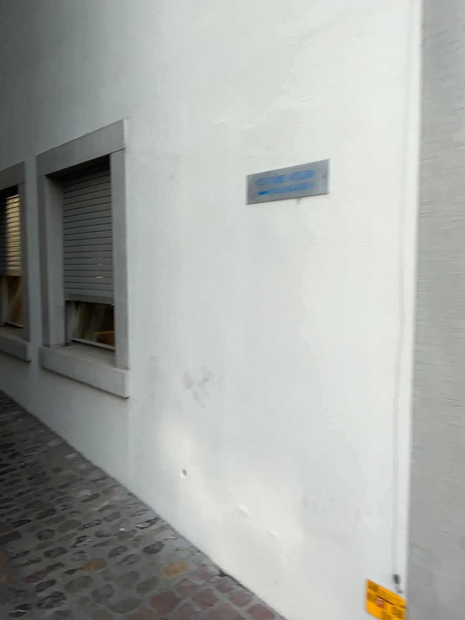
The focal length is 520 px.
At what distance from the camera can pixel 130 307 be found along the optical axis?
2.65 m

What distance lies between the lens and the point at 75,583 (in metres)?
2.08

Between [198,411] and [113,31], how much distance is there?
1991 mm

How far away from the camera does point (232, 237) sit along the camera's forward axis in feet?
6.72

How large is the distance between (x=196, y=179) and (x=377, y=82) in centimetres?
92

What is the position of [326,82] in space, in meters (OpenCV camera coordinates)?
(0.30, -0.72, 1.65)

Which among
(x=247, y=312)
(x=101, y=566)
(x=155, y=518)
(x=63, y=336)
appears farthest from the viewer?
(x=63, y=336)

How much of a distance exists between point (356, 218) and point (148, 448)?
1655mm

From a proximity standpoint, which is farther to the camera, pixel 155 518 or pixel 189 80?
pixel 155 518

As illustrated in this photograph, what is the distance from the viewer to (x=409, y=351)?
4.84ft

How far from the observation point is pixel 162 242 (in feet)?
7.99

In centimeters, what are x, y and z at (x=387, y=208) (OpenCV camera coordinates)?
(45, -29, 150)

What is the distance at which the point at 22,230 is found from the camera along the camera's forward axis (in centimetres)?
377

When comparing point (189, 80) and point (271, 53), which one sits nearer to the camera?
point (271, 53)

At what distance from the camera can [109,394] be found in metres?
2.90

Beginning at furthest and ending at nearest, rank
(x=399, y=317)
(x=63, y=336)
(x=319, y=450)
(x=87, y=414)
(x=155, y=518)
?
(x=63, y=336)
(x=87, y=414)
(x=155, y=518)
(x=319, y=450)
(x=399, y=317)

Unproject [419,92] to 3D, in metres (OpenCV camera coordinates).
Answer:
(0.51, -0.59, 1.41)

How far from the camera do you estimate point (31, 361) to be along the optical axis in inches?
151

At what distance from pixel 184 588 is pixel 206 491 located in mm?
385

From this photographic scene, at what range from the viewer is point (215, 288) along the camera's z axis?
2.15 m

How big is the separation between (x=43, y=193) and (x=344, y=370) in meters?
2.71

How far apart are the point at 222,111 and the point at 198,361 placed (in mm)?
1043

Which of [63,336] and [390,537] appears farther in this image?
[63,336]
